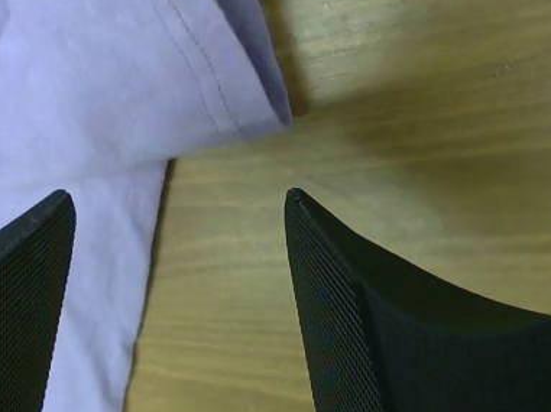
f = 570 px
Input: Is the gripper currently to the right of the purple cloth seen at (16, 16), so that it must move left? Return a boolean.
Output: True
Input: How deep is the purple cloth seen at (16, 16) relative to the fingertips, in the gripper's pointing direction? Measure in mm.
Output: 68 millimetres
